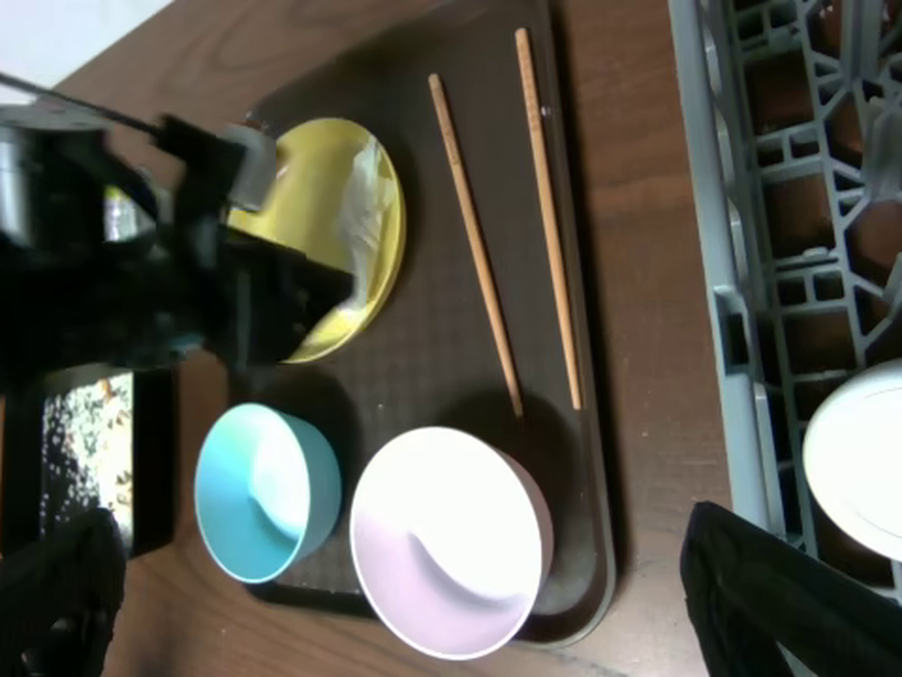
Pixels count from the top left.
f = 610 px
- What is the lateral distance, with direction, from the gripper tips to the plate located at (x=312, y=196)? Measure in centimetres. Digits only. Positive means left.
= 6.3
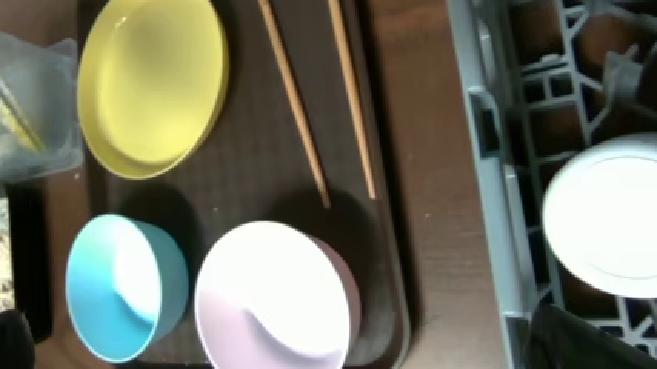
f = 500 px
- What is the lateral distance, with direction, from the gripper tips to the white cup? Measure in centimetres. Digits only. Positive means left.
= -13.3
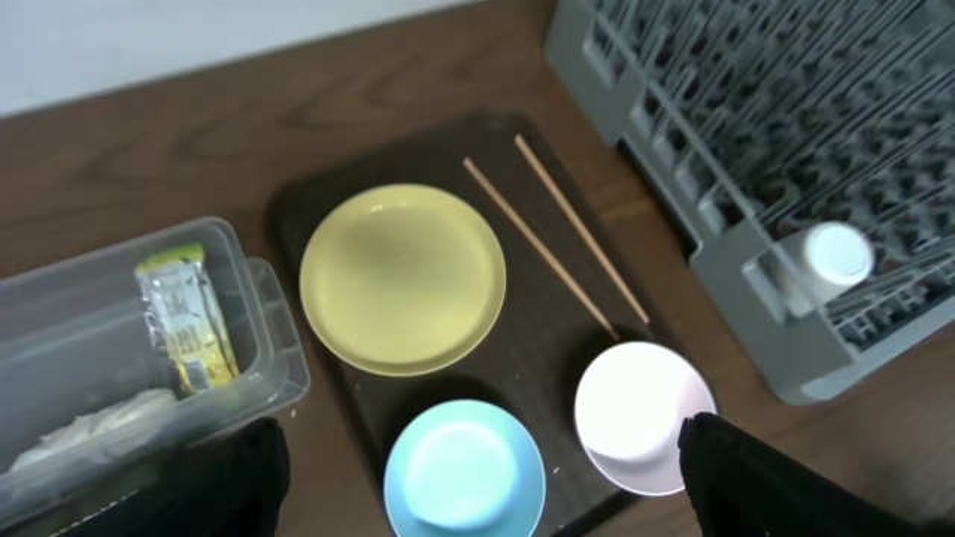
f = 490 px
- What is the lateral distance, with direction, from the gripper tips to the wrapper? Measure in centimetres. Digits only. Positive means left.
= 21.9
